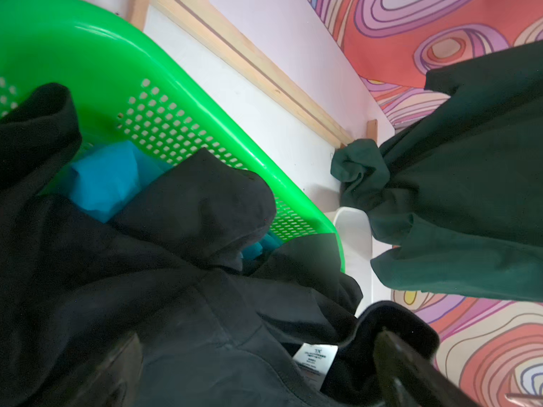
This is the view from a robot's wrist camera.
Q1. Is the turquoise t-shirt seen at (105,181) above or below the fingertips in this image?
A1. above

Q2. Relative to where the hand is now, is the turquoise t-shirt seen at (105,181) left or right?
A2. left

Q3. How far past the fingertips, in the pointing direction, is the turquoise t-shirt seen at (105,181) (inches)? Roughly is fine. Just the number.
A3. 3

